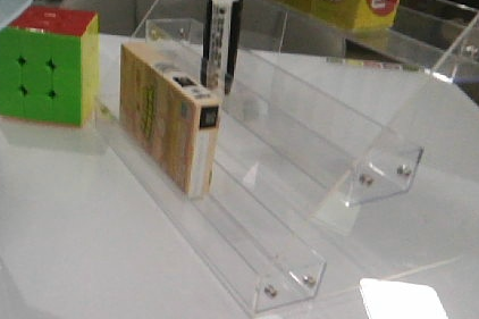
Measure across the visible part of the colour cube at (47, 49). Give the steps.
Real size ≈ 12.0 cm
Opposite edges: (47, 7), (47, 123)
Apparent size = 123 − 7 = 116 px
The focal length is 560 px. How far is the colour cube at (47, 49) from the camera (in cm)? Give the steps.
Depth = focal length × real size ÷ apparent size = 560 × 12.0 ÷ 116 = 57.9 cm
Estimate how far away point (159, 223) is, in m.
0.446
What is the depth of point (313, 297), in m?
0.385
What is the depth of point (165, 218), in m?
0.454
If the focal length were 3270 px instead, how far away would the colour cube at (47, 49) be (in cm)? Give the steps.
Depth = focal length × real size ÷ apparent size = 3270 × 12.0 ÷ 116 = 338.3 cm
